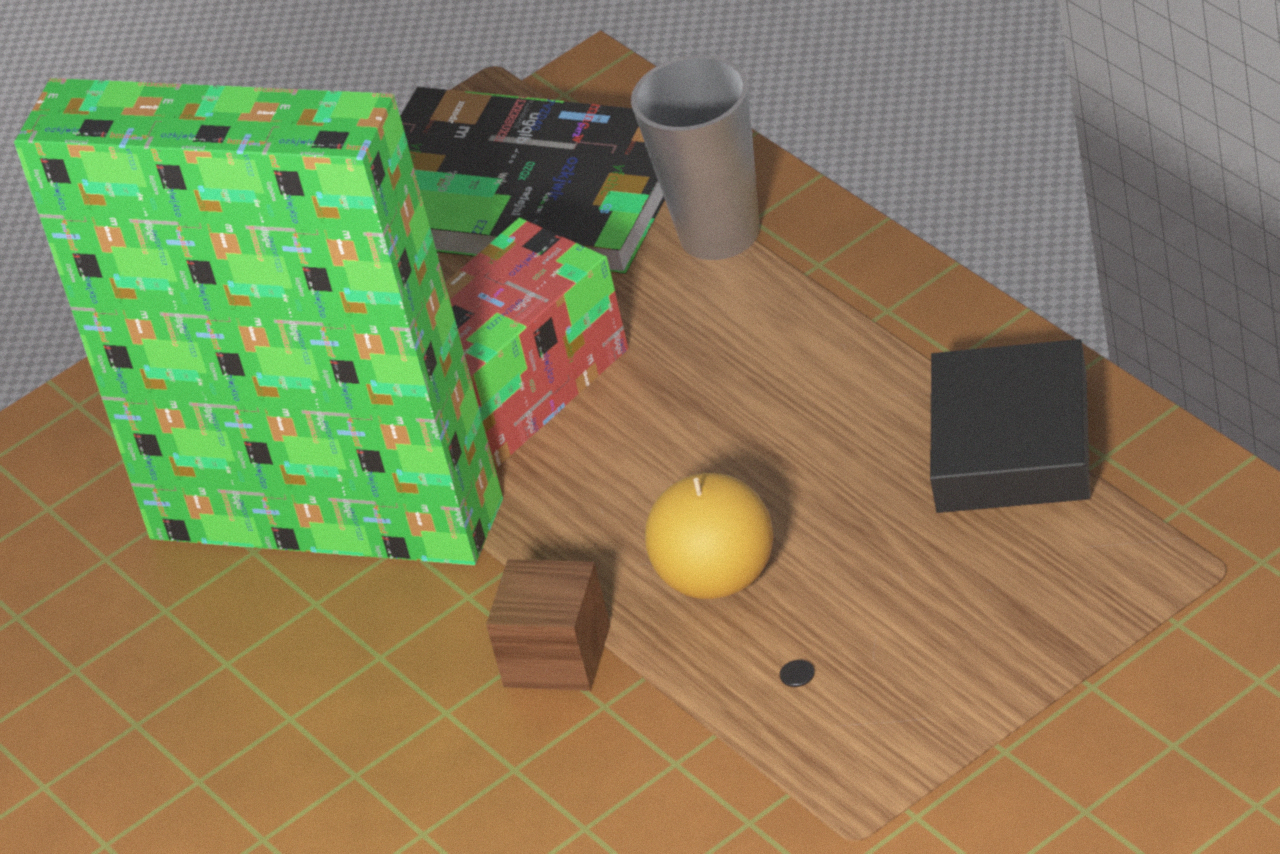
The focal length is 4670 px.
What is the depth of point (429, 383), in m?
2.441
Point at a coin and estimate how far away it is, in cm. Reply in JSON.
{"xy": [797, 673], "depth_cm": 242.1}
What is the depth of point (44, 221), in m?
2.429
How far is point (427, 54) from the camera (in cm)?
434.0
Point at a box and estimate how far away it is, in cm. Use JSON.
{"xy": [1009, 426], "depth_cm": 249.2}
